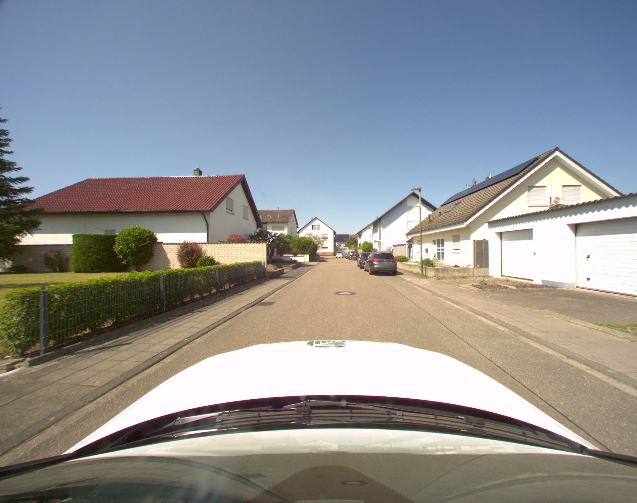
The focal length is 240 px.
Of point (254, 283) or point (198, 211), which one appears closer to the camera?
point (254, 283)

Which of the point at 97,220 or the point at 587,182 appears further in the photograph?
the point at 97,220

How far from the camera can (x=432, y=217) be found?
24.3 m

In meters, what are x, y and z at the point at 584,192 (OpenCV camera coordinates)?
(16.37, -3.55, 14.93)

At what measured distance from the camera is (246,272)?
35.0ft

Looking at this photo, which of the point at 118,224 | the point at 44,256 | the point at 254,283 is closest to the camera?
the point at 254,283

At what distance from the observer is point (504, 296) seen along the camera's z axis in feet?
24.7

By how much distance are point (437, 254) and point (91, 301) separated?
21.7m

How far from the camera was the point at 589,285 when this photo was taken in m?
8.01

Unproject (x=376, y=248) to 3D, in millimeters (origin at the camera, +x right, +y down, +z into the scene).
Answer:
(10268, -269, 45844)

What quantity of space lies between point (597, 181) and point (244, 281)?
70.5 ft

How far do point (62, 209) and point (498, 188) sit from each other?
99.1ft

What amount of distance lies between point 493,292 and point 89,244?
1883 centimetres

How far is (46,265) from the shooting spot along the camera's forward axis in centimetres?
1346

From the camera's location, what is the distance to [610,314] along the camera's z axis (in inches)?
208

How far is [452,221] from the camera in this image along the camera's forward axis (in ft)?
55.4

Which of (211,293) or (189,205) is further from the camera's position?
(189,205)

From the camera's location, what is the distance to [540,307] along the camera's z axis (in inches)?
241

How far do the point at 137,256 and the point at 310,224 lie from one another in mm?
58196

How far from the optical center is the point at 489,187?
711 inches

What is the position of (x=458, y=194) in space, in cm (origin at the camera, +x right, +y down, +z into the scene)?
(1336, -535, 2341)

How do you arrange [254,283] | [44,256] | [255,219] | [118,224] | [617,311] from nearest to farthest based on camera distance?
[617,311] → [254,283] → [44,256] → [118,224] → [255,219]

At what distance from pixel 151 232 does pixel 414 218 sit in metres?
38.2
